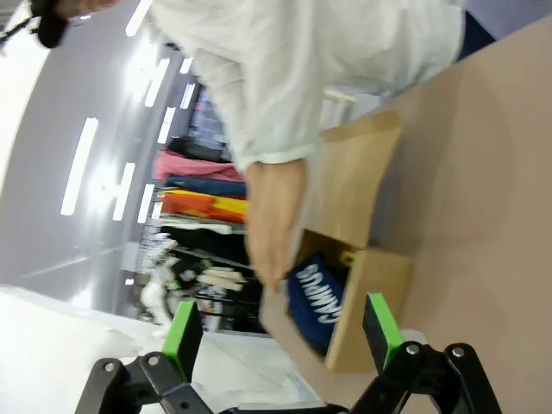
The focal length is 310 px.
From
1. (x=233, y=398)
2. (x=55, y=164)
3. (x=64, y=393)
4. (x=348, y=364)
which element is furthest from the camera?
(x=55, y=164)

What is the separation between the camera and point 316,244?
63.3cm

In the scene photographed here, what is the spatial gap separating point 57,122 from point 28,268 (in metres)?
1.304

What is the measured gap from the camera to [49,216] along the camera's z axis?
2398mm

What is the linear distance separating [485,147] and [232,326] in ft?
9.690

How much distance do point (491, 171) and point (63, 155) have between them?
3.172 m

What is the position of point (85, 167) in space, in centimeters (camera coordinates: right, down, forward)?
(-218.9, -52.9, 308.6)

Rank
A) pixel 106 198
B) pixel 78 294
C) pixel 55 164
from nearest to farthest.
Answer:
1. pixel 55 164
2. pixel 78 294
3. pixel 106 198

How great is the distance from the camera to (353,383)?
1.539ft

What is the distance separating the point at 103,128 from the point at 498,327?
404.3cm

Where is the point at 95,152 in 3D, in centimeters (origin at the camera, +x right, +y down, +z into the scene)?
(-217.4, -73.9, 325.1)

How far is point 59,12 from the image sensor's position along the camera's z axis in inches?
17.11

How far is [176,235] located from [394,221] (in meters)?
1.775

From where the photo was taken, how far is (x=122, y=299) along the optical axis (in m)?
5.484

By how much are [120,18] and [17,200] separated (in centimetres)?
227.0

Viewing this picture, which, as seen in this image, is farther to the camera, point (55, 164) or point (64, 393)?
point (55, 164)

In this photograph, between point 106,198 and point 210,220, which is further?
point 106,198

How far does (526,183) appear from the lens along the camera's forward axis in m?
0.251

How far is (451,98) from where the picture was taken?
1.255 feet

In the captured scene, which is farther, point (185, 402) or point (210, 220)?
point (210, 220)

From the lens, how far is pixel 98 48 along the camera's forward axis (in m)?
2.482

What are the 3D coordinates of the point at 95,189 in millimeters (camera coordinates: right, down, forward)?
(-2326, -316, 3524)

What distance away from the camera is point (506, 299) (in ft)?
0.820
